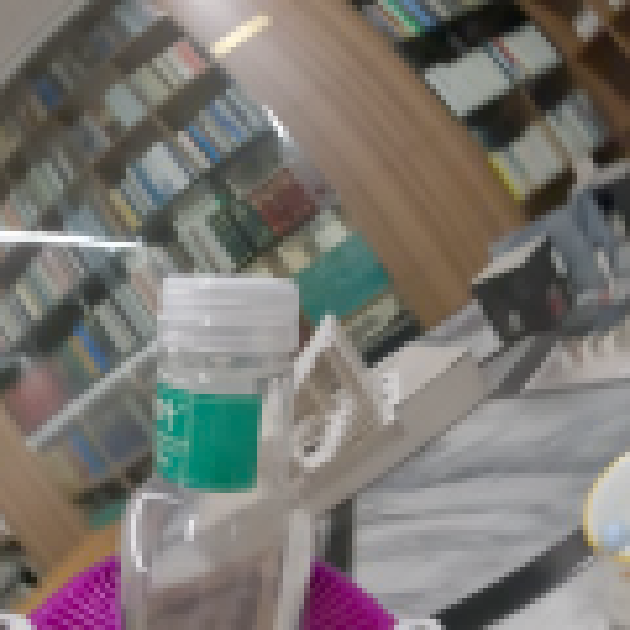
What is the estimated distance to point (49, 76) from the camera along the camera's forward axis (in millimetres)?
2201

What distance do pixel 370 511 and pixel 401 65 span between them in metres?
2.154

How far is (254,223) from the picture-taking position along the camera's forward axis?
2181 mm

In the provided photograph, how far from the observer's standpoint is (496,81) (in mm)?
2032

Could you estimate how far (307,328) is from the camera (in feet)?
7.312

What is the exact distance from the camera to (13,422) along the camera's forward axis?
94.51 inches

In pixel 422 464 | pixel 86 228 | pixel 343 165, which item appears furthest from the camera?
pixel 86 228

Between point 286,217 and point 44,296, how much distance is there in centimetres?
144.3

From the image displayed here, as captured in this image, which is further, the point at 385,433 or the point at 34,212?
the point at 34,212

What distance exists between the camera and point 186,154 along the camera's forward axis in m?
2.176

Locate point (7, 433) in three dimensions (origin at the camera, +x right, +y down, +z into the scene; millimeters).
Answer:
(-1959, 730, 2410)

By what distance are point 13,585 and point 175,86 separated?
274.5cm

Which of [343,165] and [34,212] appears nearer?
[343,165]

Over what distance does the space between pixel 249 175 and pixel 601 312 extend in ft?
6.318

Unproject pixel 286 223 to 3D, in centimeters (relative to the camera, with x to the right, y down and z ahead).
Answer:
(-12.5, -44.1, 217.4)

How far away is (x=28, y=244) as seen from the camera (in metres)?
2.289

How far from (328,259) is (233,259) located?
0.455 meters

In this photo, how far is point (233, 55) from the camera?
211.1 cm

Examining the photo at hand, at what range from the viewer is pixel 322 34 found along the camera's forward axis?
2.063 m

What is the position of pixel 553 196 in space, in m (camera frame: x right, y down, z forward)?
(1.404, -0.706, 2.306)

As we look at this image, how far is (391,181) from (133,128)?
1.360 m

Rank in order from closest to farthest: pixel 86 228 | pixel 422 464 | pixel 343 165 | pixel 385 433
1. pixel 422 464
2. pixel 385 433
3. pixel 343 165
4. pixel 86 228

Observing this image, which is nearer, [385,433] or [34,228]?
[385,433]
